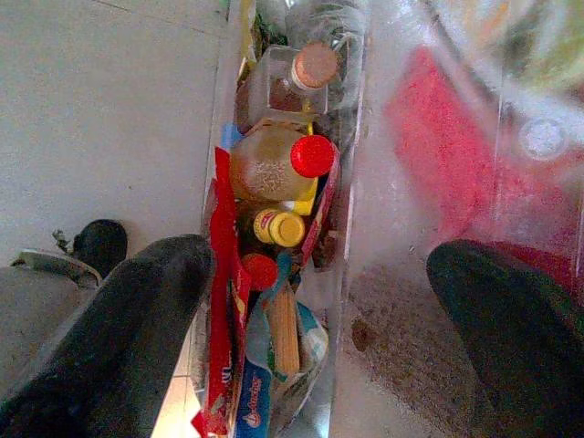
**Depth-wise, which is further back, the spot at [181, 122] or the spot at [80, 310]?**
spot at [181, 122]

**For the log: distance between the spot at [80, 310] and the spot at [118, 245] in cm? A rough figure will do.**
57

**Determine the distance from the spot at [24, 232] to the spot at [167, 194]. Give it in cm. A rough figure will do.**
21

